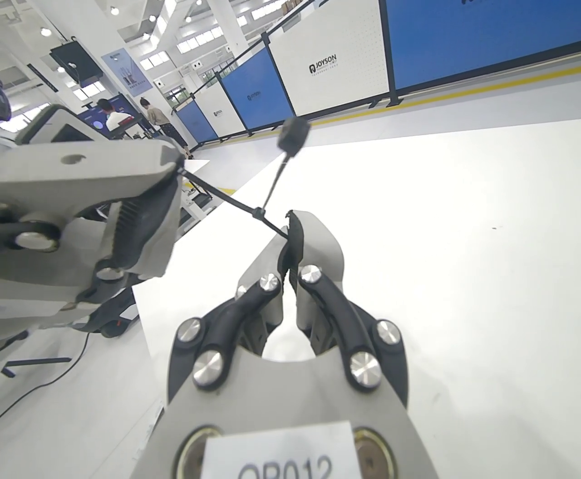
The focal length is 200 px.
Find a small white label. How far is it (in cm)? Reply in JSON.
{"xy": [321, 451], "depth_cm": 4.2}
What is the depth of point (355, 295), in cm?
23.6
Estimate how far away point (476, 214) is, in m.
0.241
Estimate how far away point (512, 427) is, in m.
0.130
